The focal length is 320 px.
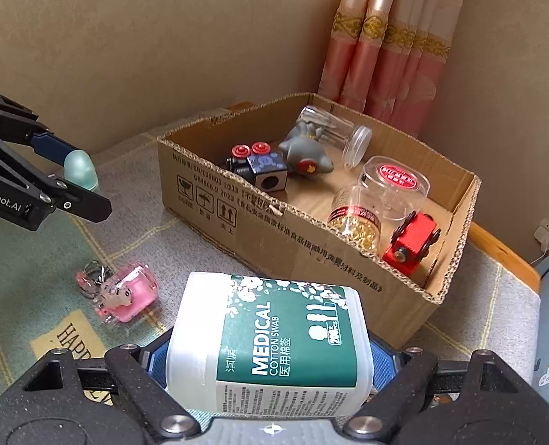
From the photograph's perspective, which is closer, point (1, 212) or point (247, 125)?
point (1, 212)

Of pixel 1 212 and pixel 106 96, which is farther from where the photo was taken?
pixel 106 96

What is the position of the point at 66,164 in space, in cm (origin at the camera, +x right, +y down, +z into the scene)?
(-15.1, -4.7, 19.5)

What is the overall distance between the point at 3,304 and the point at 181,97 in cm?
38.6

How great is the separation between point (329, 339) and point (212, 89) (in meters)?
0.495

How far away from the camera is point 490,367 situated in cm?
7.0

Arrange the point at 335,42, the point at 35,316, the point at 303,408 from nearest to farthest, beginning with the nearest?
the point at 303,408
the point at 35,316
the point at 335,42

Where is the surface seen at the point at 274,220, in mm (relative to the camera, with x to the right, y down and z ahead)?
(0, -2, 217)

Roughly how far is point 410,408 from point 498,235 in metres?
1.427

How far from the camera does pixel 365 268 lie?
188mm

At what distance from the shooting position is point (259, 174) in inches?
11.74

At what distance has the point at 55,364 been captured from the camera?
2.72 inches

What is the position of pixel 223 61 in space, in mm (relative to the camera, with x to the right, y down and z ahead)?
(-84, -274, 487)

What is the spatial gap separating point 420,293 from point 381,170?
0.591 ft

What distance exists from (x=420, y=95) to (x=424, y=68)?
8.9 centimetres

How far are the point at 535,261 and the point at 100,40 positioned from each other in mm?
1514

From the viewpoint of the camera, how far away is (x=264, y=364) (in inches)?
3.80

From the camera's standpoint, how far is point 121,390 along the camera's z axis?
67mm

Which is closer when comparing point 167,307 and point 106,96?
point 167,307

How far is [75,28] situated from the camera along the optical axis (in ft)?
0.871

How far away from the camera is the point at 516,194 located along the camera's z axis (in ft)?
3.335

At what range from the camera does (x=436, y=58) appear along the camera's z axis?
0.789 metres

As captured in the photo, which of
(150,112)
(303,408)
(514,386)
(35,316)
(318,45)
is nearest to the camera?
(514,386)
